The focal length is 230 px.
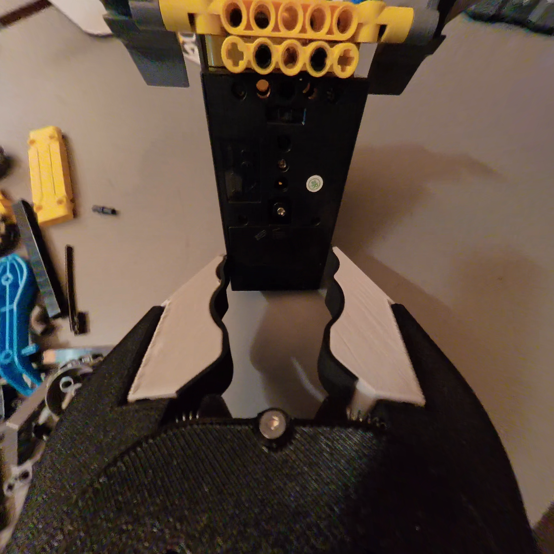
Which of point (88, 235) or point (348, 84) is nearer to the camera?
point (348, 84)

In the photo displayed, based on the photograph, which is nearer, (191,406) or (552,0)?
(191,406)

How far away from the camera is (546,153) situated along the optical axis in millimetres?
191

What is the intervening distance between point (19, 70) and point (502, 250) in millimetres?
450

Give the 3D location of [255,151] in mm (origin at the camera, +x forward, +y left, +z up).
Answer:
(90, 8, 49)

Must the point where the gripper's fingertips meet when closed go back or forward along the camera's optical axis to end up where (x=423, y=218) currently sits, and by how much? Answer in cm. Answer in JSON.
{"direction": "forward", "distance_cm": 2.6}

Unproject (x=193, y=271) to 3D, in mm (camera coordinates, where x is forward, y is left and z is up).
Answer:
(169, 61, 4)

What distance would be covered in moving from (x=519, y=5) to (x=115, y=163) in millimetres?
389

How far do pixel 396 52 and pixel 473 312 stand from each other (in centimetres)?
16.2

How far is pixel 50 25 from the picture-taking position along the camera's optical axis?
0.774 ft

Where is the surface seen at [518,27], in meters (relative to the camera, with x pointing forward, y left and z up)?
(0.228, -0.238, 0.245)

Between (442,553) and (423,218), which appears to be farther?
(423,218)

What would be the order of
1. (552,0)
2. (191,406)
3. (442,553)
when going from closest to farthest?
(442,553), (191,406), (552,0)

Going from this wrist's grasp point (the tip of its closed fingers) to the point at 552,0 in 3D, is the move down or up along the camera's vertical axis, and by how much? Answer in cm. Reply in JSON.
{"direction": "up", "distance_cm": 22.8}

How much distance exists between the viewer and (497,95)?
20.7 centimetres

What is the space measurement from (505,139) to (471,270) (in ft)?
0.41

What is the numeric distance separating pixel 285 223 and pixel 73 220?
17.6 centimetres

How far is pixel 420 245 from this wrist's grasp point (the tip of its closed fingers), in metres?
0.11

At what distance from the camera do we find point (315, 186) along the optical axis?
3.96 inches

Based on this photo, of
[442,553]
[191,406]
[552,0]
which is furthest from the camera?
[552,0]

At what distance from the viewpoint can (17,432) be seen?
0.13m

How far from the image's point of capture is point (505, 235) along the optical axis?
0.570 ft

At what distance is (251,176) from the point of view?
97 millimetres

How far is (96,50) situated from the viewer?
227 millimetres

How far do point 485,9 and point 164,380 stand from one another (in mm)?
397

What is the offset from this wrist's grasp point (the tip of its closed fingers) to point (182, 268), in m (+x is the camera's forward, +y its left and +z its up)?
(0.017, 0.069, -0.008)

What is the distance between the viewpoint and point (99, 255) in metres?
0.17
